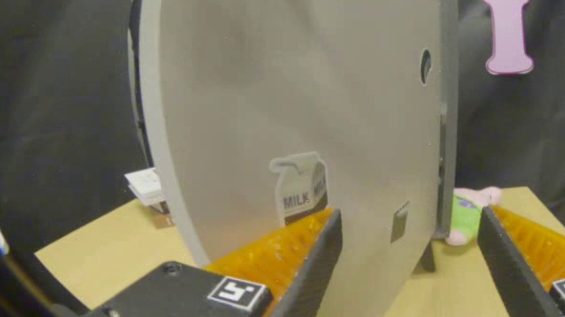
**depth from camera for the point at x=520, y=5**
23.3 in.

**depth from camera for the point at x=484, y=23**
27.0 in.

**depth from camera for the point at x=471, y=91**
31.6 in.

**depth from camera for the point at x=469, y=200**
22.9 in.

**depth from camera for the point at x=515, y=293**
3.1 in.

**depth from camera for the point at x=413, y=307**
16.9 in.

